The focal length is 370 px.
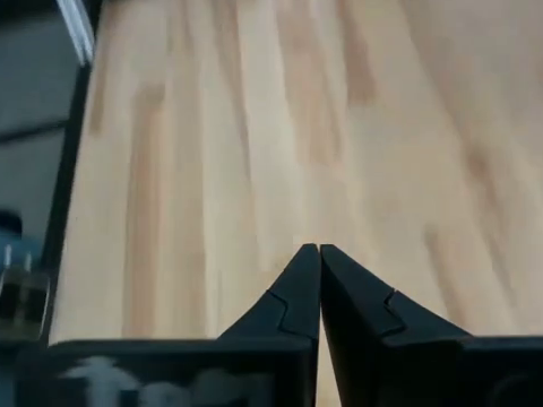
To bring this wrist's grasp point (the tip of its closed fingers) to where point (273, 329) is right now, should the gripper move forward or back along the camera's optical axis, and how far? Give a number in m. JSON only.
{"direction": "back", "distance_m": 0.049}

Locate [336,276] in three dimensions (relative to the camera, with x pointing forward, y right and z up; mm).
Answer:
(82, 15, -16)

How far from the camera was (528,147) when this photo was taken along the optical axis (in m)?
0.286

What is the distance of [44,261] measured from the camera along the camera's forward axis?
34.6 centimetres

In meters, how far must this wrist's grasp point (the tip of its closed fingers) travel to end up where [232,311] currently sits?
0.195

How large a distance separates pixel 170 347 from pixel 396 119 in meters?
0.329

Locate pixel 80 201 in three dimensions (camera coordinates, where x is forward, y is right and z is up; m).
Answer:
(0.370, -0.187, 0.002)

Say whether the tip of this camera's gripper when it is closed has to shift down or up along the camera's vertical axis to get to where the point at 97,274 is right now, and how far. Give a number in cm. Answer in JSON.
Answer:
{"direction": "down", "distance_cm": 4.4}

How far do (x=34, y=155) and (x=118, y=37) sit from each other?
0.180m

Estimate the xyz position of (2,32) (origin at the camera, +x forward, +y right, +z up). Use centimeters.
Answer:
(56.8, -40.3, 25.8)

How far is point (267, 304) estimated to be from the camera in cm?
6.9

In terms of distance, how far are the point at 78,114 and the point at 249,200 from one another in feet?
0.793

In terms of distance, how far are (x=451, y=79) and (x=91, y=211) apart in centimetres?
36.4

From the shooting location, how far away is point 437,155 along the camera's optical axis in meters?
0.302

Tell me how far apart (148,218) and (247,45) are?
0.726 ft

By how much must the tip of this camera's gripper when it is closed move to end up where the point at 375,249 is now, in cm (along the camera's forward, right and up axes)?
(17.3, 6.4, -1.8)

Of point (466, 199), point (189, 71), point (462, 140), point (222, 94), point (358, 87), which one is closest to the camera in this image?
point (466, 199)

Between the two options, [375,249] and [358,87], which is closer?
[375,249]

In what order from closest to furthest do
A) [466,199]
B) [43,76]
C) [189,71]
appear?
1. [466,199]
2. [189,71]
3. [43,76]

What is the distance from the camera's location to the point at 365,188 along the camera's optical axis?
0.305m

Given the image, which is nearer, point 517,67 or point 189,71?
point 517,67

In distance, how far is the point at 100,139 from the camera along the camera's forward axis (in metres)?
0.401

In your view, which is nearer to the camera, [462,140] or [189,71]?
[462,140]

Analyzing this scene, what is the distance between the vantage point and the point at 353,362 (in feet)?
0.230

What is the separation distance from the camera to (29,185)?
40.3cm

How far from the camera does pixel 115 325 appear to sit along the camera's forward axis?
0.305 m

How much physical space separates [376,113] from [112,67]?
32.2 centimetres
